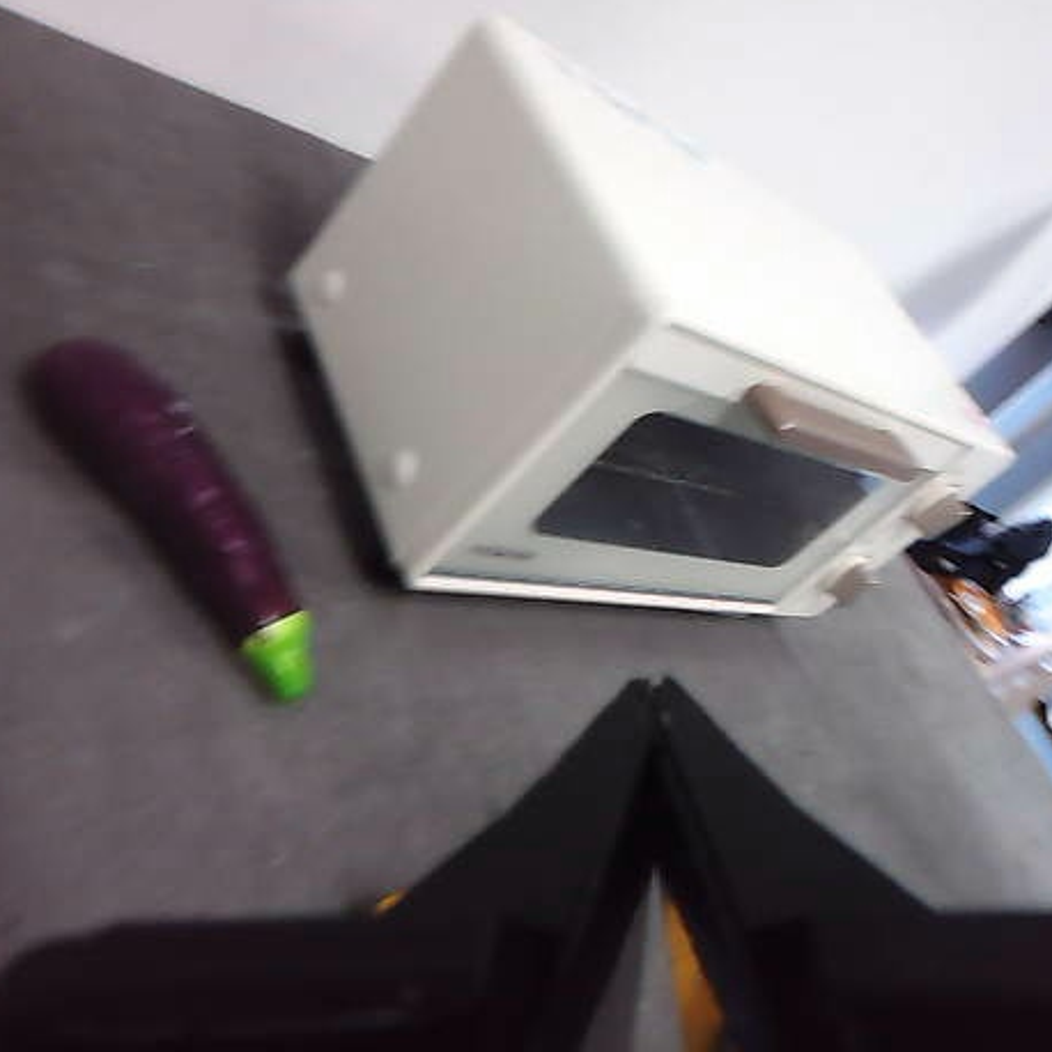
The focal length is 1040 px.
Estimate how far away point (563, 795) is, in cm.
9.7
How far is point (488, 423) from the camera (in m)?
0.436
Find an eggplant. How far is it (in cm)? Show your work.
Pixel: (175, 513)
Edge pixels: (150, 541), (231, 473)
Size in pixels = sqrt((231 - 150)**2 + (541 - 473)**2) = 106 px
True size ~ 4.0 cm
Distance = focal length * true size / size in pixels = 1040 * 4.0 / 106 = 39.2 cm
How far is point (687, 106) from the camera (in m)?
0.885
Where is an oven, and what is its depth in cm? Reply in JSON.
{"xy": [589, 384], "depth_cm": 40.4}
